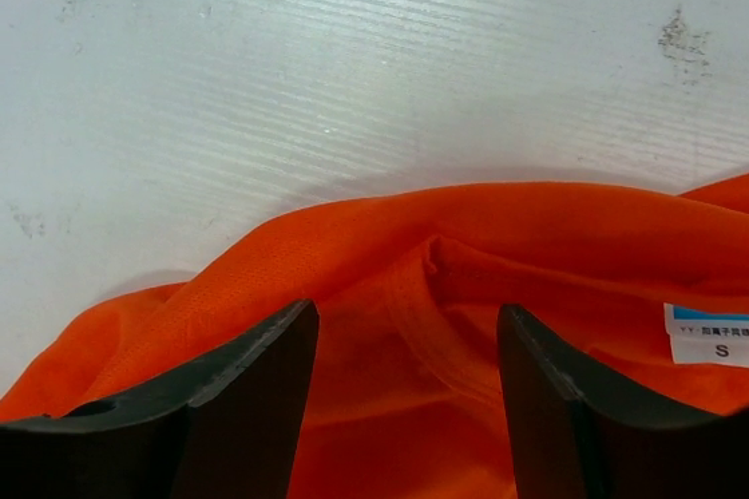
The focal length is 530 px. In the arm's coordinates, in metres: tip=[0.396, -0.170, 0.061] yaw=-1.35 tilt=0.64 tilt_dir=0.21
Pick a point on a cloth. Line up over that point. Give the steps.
Cloth: pixel (403, 479)
Where the gripper would land: (404, 300)
Error right in the image ≈ 0.000 m
Error up in the image ≈ -0.066 m
Image right, in the arm's axes = (cos(yaw), sin(yaw)) = (cos(-1.35), sin(-1.35)) = (0.219, -0.976)
Image up, in the arm's axes = (-sin(yaw), cos(yaw)) = (0.976, 0.219)
Move = error right × image right + error up × image up = 0.000 × (0.219, -0.976) + (-0.066) × (0.976, 0.219) = (-0.064, -0.014) m
Goal = tip + move = (0.396, -0.170) + (-0.064, -0.014) = (0.332, -0.184) m
Distance to move = √((-0.064)² + (-0.014)²) = 0.066 m
Lined up before the move (within 0.02 m)? 0.066 ≥ 0.02, so no
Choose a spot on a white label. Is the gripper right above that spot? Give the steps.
White label: pixel (724, 339)
Where the gripper would land: (404, 300)
Error right in the image ≈ 0.091 m
Error up in the image ≈ -0.006 m
Image right, in the arm's axes = (cos(yaw), sin(yaw)) = (cos(-1.35), sin(-1.35)) = (0.219, -0.976)
Image up, in the arm's axes = (-sin(yaw), cos(yaw)) = (0.976, 0.219)
Move = error right × image right + error up × image up = 0.091 × (0.219, -0.976) + (-0.006) × (0.976, 0.219) = (0.014, -0.090) m
Goal = tip + move = (0.396, -0.170) + (0.014, -0.090) = (0.410, -0.260) m
Distance to move = √(0.014² + (-0.090)²) = 0.091 m
Lined up (within 0.02 m)? 0.091 ≥ 0.02, so no
